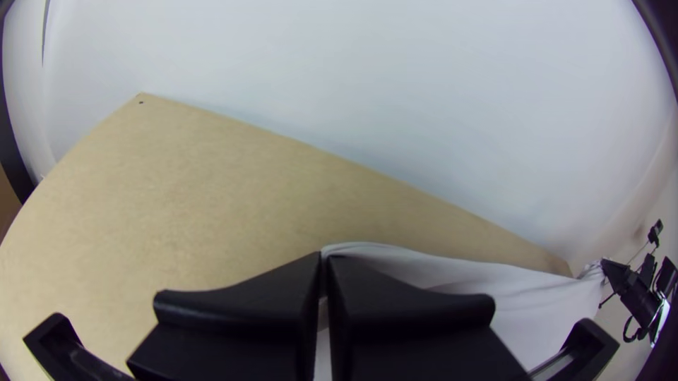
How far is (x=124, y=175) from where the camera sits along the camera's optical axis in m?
0.173

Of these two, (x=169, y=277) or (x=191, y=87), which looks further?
(x=191, y=87)

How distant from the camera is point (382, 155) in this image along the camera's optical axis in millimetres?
338

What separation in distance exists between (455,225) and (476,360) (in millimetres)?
331

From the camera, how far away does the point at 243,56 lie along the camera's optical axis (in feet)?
0.810

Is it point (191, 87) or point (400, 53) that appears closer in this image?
point (400, 53)

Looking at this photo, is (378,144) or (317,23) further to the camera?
(378,144)

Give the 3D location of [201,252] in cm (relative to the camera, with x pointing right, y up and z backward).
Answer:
(-9.2, -4.5, -16.4)

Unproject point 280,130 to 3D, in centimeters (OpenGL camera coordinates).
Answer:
(-5.8, 8.4, -31.9)

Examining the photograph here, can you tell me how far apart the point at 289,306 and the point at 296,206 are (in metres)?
0.189

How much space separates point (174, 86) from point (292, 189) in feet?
0.742

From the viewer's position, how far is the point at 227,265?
167 mm

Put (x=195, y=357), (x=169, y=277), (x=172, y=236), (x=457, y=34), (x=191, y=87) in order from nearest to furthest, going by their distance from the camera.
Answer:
(x=195, y=357)
(x=169, y=277)
(x=172, y=236)
(x=457, y=34)
(x=191, y=87)

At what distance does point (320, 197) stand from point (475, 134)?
0.807ft

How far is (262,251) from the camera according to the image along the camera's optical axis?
0.612 feet

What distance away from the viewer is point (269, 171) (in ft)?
0.819

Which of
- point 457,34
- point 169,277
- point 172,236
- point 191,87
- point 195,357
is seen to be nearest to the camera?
point 195,357

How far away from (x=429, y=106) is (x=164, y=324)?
32.7 centimetres

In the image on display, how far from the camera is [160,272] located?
139 mm

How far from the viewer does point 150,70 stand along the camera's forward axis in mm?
246

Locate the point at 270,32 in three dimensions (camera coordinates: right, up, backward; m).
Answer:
(-0.060, 0.182, -0.227)

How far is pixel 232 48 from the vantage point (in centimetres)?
23.8

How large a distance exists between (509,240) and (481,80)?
308 millimetres
